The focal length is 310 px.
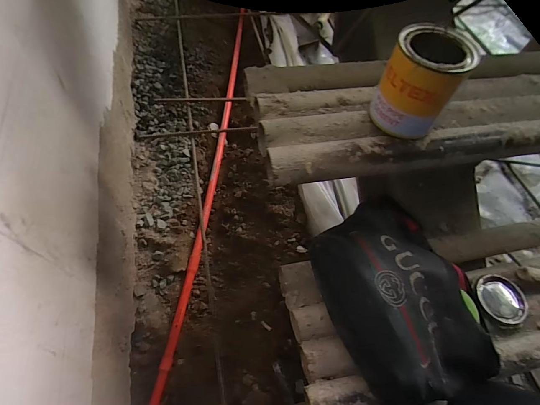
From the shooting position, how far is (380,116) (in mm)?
378

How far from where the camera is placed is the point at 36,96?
426 millimetres

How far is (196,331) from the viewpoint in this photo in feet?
2.318

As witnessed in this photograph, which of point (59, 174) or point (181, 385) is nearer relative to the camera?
point (59, 174)

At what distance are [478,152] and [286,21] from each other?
106.5 centimetres

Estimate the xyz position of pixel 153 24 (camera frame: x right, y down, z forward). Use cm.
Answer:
(-46.5, -70.7, 123.1)

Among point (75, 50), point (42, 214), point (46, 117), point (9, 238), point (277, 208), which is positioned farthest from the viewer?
point (277, 208)

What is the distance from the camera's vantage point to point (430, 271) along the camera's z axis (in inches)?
15.10

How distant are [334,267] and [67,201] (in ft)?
1.308

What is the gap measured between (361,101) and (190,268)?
1.823ft

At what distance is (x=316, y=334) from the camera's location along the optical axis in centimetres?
41.7

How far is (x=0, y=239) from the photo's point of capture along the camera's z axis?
0.313 m

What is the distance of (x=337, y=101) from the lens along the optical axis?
421 millimetres

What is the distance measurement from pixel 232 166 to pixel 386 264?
62.8cm

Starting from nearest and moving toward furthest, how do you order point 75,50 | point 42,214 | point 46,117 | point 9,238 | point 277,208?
point 9,238 < point 42,214 < point 46,117 < point 75,50 < point 277,208

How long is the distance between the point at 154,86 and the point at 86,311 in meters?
0.834

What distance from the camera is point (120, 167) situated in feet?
2.514

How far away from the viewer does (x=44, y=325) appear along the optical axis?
1.194ft

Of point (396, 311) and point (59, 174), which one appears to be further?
point (59, 174)

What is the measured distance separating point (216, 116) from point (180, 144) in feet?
0.621

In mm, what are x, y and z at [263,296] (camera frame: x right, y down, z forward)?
(-15, 205, 680)

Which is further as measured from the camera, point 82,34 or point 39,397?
point 82,34

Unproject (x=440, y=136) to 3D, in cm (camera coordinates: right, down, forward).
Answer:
(21.9, -8.5, 39.7)
